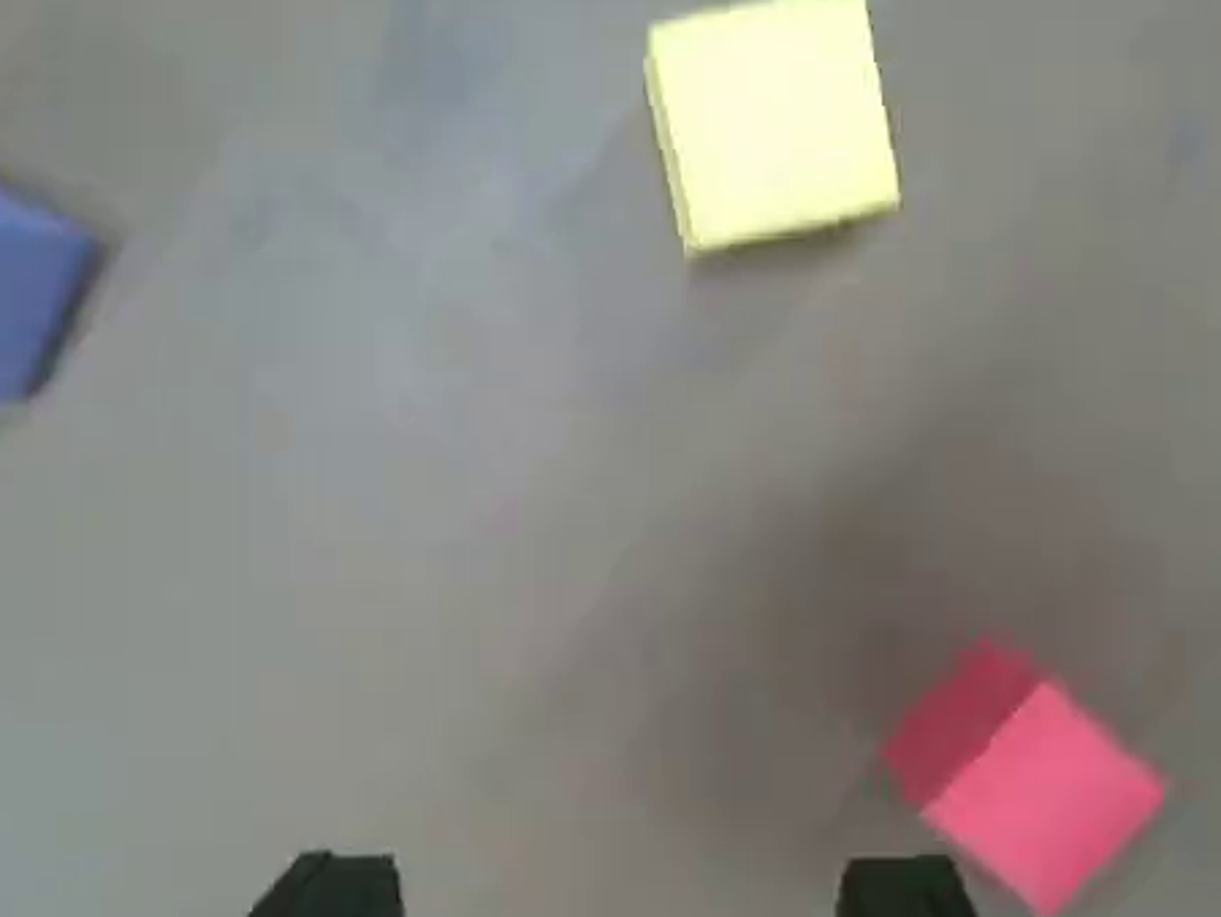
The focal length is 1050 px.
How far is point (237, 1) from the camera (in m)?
0.337
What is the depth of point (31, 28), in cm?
33.5
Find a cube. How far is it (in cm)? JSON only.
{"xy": [769, 107], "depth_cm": 29.9}
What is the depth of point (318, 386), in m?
0.361
